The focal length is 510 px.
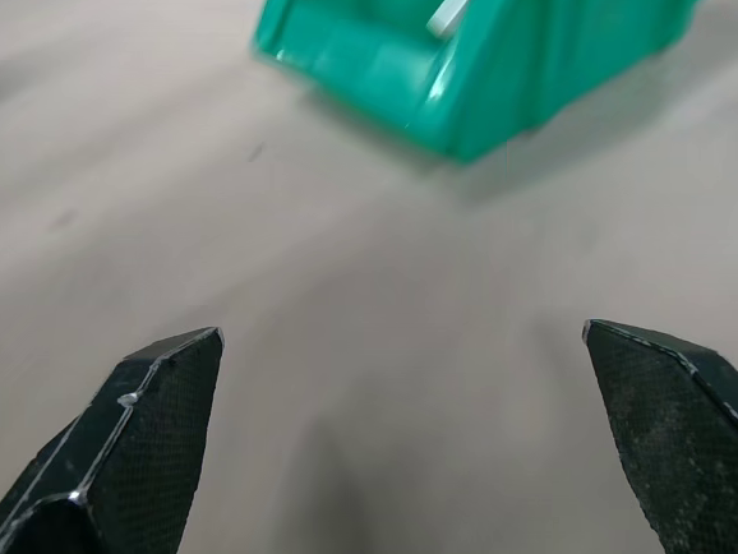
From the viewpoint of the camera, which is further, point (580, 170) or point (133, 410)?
point (580, 170)

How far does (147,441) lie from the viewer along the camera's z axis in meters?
0.067

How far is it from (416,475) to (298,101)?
7.41 inches

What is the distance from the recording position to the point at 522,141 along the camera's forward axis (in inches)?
7.56

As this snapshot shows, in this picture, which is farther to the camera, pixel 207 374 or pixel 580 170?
pixel 580 170

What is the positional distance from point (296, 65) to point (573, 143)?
114 millimetres

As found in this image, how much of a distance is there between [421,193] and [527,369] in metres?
0.082

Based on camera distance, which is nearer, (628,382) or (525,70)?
(628,382)

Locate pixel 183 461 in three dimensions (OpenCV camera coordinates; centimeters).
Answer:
(-2.9, 2.9, 7.7)

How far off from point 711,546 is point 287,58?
0.211 meters

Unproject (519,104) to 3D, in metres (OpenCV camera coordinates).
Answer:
(0.054, -0.063, 0.184)

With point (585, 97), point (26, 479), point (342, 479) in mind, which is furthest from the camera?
point (585, 97)

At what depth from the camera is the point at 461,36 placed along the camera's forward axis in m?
0.160

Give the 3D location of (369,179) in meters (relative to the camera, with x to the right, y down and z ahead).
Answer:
(0.000, -0.037, 0.192)

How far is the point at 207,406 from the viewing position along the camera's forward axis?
89 millimetres

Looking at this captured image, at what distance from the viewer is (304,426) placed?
0.398 feet

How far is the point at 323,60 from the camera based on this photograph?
0.199m

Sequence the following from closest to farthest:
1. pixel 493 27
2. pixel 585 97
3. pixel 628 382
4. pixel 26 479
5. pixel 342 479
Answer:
pixel 26 479 → pixel 628 382 → pixel 342 479 → pixel 493 27 → pixel 585 97

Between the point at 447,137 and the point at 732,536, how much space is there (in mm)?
135

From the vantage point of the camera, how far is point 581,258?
14.6 centimetres

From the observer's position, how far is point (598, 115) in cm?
19.6

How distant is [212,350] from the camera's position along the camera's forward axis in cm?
9.4

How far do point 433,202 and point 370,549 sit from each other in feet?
0.371
